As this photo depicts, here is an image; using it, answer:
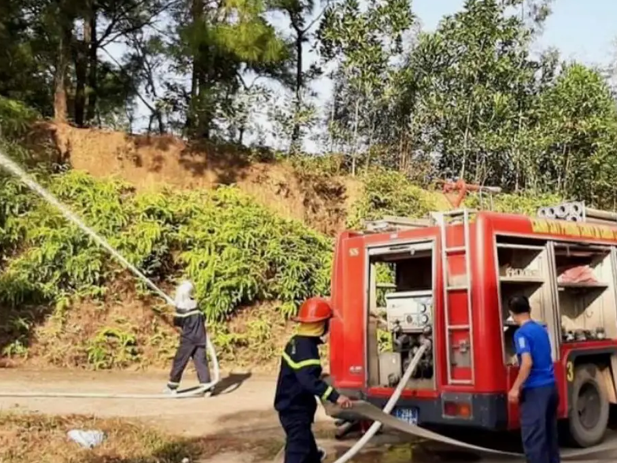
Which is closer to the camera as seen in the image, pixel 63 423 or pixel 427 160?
pixel 63 423

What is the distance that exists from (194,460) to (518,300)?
3.85 m

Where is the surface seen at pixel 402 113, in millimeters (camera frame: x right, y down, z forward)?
(2593, -3238, 23091)

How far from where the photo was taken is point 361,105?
2280cm

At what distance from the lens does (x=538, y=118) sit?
23.6 meters

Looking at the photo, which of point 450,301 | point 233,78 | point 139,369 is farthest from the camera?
point 233,78

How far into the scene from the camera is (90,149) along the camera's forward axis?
19826 mm

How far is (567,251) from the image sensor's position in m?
9.13

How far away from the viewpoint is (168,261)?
55.1ft

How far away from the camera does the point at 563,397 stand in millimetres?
8428

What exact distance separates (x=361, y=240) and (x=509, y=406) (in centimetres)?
255

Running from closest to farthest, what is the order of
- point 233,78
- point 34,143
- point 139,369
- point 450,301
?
1. point 450,301
2. point 139,369
3. point 34,143
4. point 233,78

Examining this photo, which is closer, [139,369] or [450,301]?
[450,301]

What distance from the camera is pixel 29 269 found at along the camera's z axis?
15406 mm

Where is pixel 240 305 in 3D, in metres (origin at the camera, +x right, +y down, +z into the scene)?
(-1.28, 1.41, 16.42)

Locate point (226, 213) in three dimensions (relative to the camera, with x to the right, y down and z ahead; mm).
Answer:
(-1662, -370, 17619)

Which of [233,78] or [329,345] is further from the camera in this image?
[233,78]

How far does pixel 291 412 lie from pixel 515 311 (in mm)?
2009

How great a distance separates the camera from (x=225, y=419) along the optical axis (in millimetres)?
10574

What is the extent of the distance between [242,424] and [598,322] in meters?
4.37

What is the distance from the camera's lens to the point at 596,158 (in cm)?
2431

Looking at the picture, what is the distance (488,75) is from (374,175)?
435 cm

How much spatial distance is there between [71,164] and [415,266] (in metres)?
11.9
